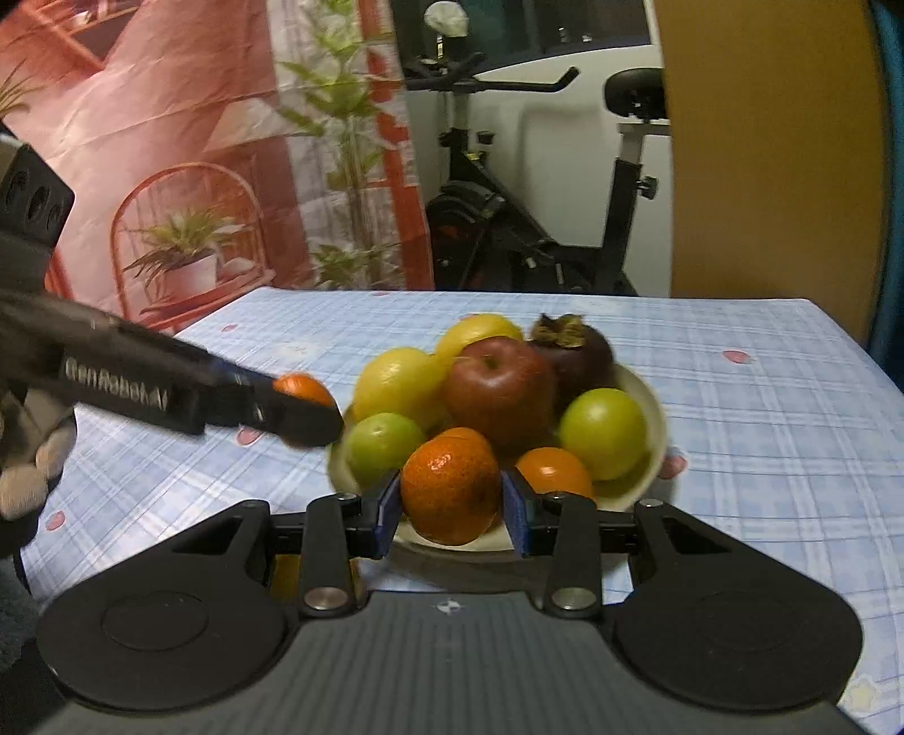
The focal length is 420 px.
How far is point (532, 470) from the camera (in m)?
0.180
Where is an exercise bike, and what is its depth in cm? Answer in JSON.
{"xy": [487, 241], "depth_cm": 124.4}
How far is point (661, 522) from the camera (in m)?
0.079
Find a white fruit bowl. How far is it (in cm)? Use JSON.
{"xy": [616, 493], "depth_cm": 19.5}
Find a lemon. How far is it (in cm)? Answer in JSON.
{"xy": [478, 323], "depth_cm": 28.4}
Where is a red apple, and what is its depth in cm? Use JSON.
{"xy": [500, 386], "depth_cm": 21.1}
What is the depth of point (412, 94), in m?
1.394
